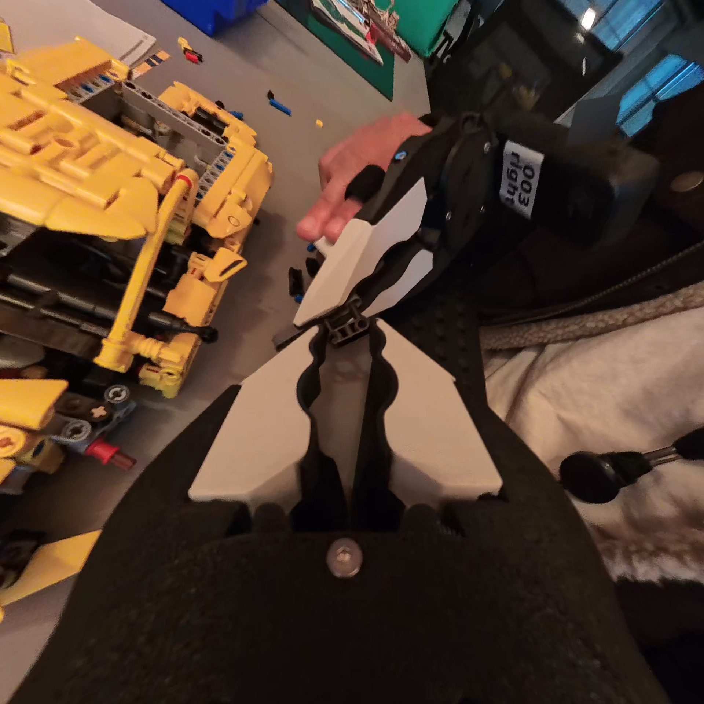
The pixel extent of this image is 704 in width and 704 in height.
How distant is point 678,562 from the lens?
14.7cm

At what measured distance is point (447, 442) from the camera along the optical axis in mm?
75

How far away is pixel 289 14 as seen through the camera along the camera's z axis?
0.495 metres

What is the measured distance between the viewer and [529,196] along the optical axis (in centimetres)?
17.6

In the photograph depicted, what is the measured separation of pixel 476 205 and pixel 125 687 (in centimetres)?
24.0

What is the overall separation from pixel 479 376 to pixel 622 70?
6909 mm

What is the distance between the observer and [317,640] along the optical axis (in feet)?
0.135

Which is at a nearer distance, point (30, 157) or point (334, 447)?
point (30, 157)

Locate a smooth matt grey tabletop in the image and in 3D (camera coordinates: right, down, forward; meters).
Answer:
(247, 65), at (-0.119, -0.328, 0.338)

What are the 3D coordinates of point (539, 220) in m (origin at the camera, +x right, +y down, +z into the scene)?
(0.113, -0.079, 0.177)

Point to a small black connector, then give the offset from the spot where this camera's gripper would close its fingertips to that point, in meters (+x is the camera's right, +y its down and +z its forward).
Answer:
(347, 330), offset (-0.002, 0.004, -0.002)

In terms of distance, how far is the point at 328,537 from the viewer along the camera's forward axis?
0.172 feet

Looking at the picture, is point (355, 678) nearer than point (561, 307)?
Yes

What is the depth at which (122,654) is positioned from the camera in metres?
0.040

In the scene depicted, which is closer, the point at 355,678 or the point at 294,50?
the point at 355,678

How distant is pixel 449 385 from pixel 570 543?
47mm

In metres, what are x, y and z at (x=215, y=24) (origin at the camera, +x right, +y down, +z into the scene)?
(-0.145, -0.348, 0.314)

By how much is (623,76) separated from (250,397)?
7027 millimetres

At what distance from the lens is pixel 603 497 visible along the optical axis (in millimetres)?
184
